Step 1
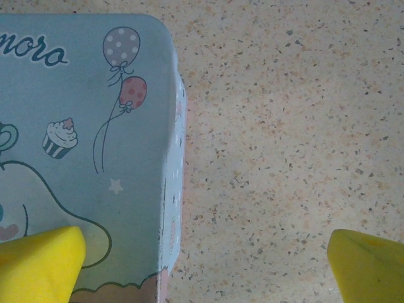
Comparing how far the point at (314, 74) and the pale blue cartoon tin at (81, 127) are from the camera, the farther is the point at (314, 74).
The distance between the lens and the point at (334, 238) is 89 mm.
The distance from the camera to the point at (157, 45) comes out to 98 mm.
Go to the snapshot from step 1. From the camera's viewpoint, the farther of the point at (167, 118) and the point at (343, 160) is the point at (343, 160).
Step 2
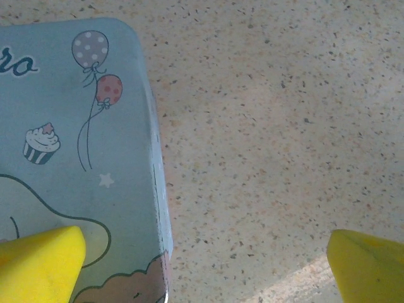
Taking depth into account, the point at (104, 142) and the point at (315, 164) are 146 mm apart.
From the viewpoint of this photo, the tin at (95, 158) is 97 mm away.
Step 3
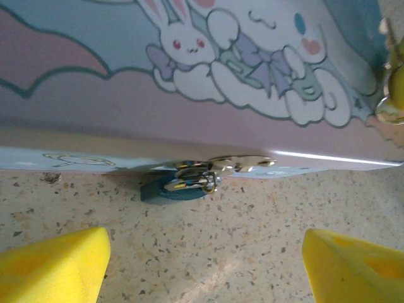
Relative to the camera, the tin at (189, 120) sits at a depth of 53 mm.
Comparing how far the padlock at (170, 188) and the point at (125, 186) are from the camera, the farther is the point at (125, 186).
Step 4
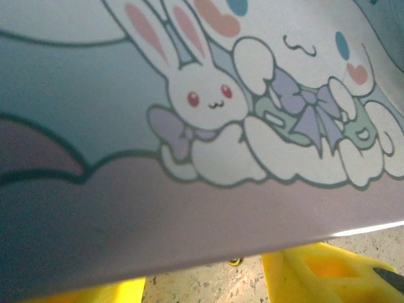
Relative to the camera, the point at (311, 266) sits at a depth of 69 mm.
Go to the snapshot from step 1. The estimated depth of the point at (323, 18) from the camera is 170 mm.
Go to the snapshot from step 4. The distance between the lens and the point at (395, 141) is 61 mm.
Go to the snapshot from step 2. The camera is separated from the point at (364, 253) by 73 mm.
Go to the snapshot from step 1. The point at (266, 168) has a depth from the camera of 164 mm.
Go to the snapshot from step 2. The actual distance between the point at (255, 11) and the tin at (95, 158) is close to 169 mm.
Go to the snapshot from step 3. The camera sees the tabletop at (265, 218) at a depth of 154 mm.
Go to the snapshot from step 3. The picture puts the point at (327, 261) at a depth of 76 mm.
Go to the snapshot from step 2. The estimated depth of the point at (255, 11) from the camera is 191 mm.
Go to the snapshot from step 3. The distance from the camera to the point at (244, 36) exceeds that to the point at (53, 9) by 24 mm.
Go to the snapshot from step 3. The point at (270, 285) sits 145 mm from the camera.
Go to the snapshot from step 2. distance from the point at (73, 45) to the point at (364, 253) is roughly 130 mm
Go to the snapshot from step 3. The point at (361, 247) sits 73 mm from the camera.
